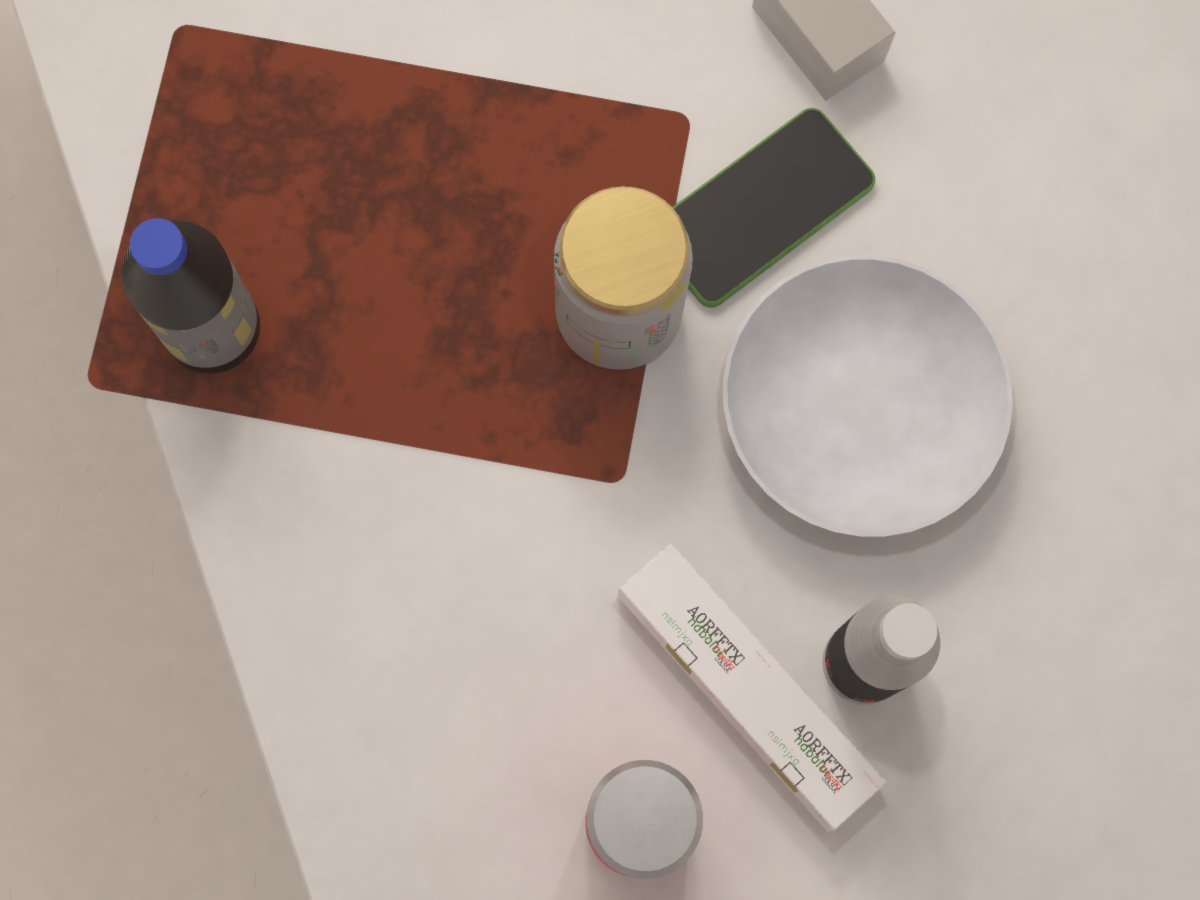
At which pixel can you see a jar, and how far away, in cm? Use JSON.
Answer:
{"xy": [621, 277], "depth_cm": 112.1}

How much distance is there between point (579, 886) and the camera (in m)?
1.176

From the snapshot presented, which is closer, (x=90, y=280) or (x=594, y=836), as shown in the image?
(x=594, y=836)

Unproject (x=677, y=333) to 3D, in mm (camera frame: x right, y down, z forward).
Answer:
(51, -77, 1254)

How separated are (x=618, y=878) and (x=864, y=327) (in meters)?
0.391

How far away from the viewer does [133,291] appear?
1.120 metres

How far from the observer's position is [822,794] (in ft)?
3.787

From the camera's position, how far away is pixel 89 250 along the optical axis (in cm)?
204.5

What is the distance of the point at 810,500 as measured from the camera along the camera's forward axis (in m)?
1.208

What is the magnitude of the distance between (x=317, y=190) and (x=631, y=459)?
0.917 ft

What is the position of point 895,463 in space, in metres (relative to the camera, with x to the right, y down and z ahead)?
(0.193, 0.009, 1.232)

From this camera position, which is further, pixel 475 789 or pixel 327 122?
pixel 327 122

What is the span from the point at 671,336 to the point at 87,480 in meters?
0.972

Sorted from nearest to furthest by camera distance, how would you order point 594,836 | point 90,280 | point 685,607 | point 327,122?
point 594,836, point 685,607, point 327,122, point 90,280

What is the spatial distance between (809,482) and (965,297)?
155mm

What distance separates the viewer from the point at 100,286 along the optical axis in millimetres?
2037

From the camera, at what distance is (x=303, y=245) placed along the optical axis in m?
1.262

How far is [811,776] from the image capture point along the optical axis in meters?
1.156
